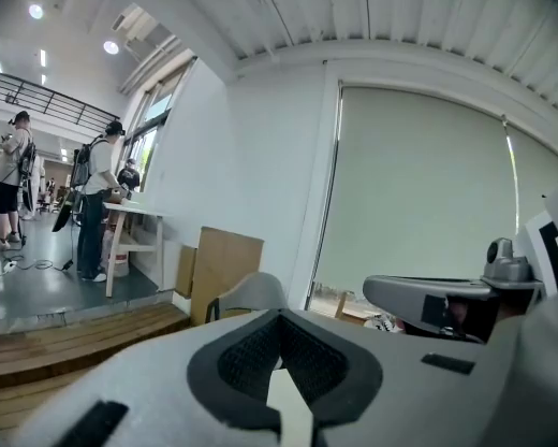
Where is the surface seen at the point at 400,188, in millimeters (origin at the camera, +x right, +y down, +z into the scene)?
(917, -273, 1047)

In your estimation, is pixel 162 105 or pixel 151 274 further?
pixel 162 105

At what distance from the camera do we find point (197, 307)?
50.36 inches

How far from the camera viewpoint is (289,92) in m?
1.243

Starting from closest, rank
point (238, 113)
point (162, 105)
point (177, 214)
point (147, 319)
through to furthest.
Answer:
point (147, 319), point (238, 113), point (177, 214), point (162, 105)

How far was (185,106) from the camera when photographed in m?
1.853

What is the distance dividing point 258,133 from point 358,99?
38.92 inches

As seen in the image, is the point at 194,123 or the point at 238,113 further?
the point at 194,123

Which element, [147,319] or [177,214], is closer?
[147,319]

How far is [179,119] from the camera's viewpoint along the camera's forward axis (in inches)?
73.07

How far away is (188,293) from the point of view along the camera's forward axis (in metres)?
1.351

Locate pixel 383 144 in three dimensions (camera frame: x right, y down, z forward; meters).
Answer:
(0.843, -0.647, 1.114)

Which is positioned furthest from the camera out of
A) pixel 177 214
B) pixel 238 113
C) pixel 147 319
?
pixel 177 214

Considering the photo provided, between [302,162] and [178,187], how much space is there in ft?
4.573

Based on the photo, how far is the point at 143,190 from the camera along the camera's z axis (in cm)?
254.6

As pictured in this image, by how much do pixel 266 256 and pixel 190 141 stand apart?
1.628m

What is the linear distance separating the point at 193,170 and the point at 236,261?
1100mm

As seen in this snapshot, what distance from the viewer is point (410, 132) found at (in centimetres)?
103.2

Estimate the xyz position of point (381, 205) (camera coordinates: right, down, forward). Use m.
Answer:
(0.765, -0.139, 1.093)

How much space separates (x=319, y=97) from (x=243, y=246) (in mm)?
1373

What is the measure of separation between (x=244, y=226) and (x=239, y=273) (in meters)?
0.374

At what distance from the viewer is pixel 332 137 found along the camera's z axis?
1100mm

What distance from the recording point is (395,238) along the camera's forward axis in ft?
3.399
